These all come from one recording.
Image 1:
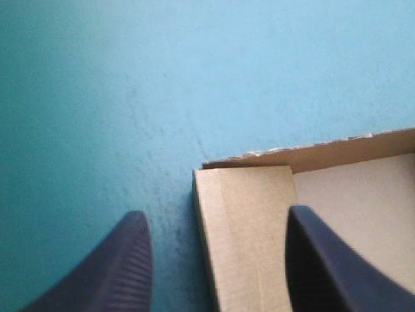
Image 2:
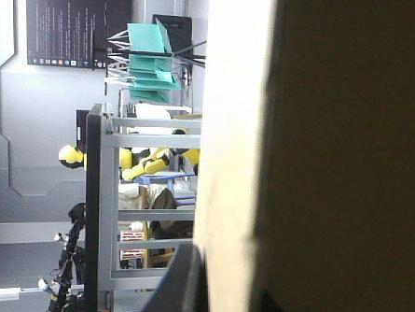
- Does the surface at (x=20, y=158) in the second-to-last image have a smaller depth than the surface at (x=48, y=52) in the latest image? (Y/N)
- Y
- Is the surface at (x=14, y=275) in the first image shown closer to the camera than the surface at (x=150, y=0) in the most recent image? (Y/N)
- Y
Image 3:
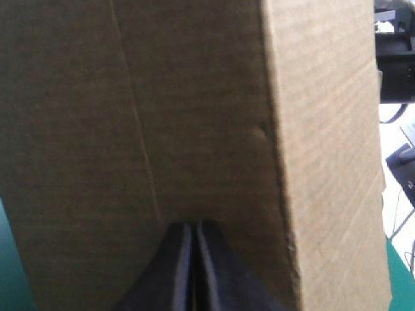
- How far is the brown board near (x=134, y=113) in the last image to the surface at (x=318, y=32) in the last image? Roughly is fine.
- approximately 63 millimeters
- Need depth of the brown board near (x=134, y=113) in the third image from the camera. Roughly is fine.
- approximately 116 millimeters
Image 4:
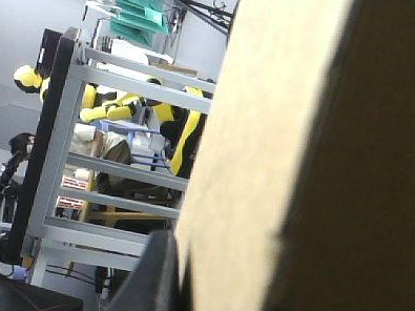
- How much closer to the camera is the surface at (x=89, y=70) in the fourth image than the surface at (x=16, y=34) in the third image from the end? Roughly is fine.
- 3549 millimeters
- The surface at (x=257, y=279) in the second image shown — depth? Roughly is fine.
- approximately 94 millimeters
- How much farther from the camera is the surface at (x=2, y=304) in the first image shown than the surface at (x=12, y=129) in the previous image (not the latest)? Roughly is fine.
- 212 millimeters
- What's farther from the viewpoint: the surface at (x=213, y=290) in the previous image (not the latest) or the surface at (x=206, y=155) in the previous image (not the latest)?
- the surface at (x=206, y=155) in the previous image (not the latest)
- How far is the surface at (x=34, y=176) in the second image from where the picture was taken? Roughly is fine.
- approximately 5657 millimeters
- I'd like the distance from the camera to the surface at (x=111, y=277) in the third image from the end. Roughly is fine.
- approximately 1801 millimeters
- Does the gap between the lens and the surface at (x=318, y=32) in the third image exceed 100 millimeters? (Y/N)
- Y
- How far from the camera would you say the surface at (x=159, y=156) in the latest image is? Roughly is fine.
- approximately 4158 millimeters
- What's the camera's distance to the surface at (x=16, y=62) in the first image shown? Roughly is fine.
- approximately 382 millimeters
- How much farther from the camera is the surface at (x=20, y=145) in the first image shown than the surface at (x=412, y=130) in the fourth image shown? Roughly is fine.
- 293 millimeters
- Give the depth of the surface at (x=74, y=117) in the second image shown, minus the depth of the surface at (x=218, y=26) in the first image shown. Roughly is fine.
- 5096 millimeters
